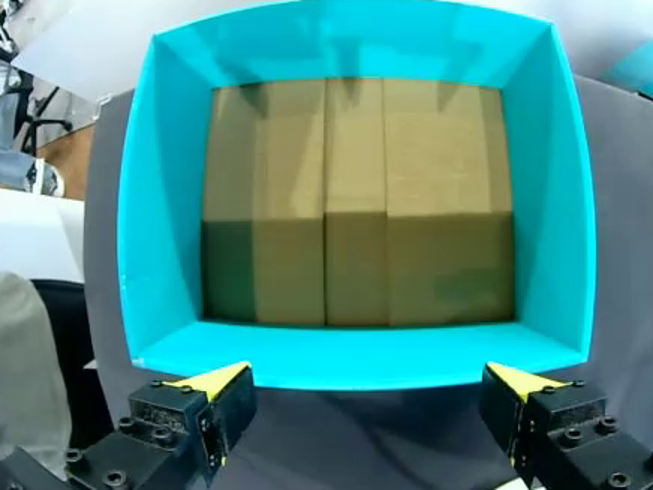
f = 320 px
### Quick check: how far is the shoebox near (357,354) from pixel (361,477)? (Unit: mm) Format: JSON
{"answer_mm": 233}

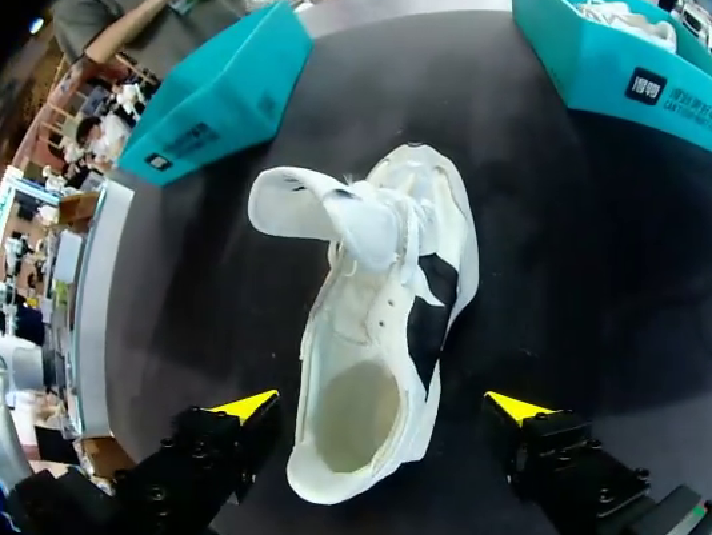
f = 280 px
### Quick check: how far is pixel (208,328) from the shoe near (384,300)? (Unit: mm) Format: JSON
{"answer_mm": 297}

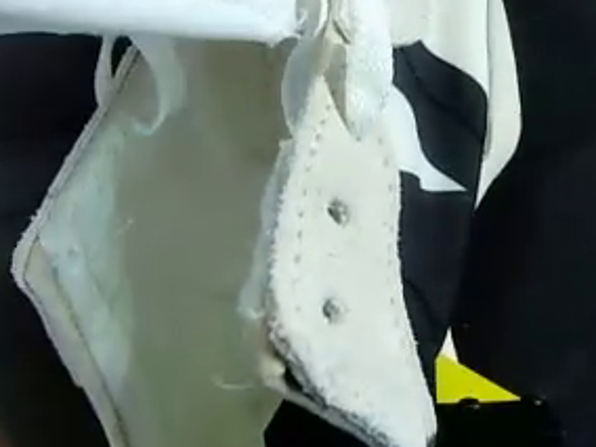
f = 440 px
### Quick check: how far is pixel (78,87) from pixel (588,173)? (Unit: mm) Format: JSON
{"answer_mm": 311}

